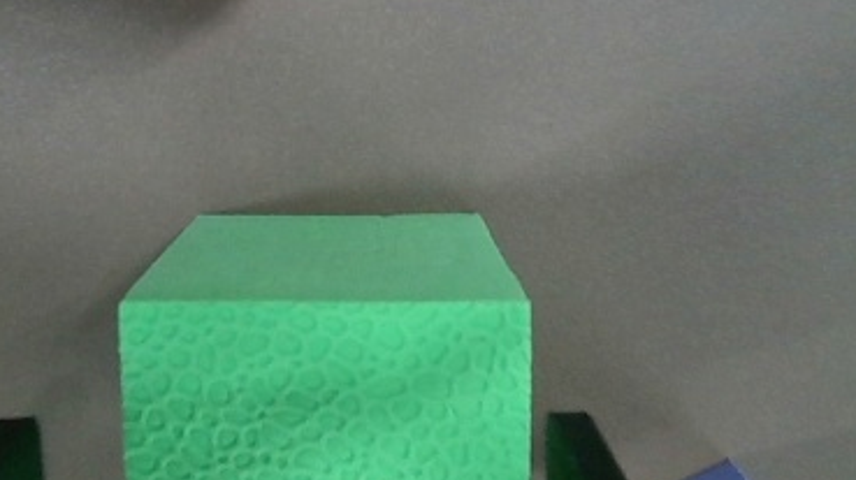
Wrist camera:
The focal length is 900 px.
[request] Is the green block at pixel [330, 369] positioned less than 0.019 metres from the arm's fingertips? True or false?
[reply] False
